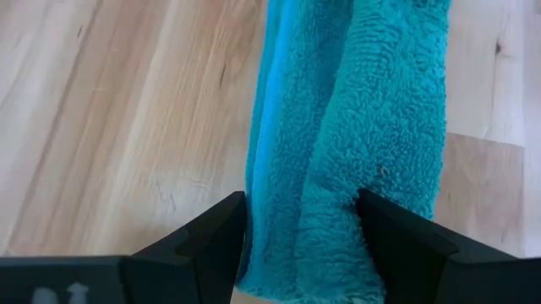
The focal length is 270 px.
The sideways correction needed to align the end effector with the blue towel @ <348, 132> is 2 cm to the right.
